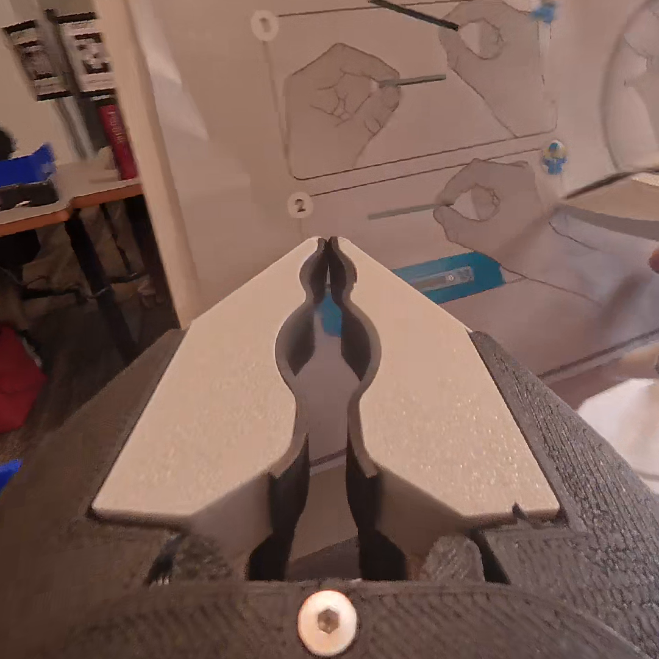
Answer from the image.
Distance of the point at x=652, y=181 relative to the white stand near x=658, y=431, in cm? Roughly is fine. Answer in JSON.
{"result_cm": 28}
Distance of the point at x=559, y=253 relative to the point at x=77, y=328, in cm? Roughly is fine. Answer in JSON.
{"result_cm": 239}
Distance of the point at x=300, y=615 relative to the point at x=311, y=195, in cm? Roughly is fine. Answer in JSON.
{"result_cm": 12}
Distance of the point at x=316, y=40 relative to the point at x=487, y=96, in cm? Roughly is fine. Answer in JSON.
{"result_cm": 6}
